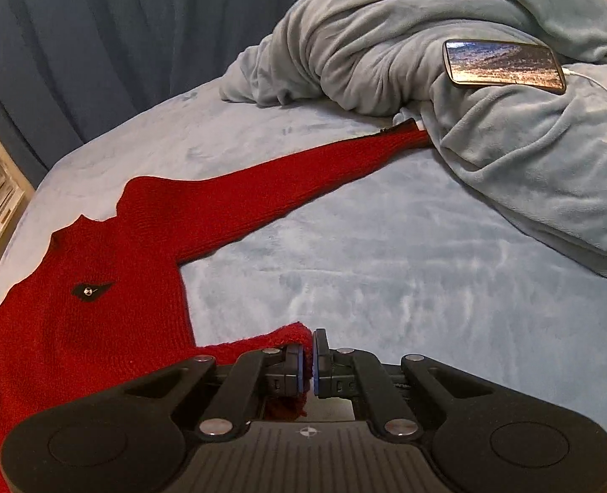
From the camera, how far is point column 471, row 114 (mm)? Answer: 306
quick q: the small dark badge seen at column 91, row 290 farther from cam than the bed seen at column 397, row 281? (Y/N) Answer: Y
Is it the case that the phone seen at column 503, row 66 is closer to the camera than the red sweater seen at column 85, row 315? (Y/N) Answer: Y
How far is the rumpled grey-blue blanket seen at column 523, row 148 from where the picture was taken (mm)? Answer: 261
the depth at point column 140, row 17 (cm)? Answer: 85.2
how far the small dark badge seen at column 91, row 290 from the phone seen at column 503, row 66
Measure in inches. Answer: 24.0
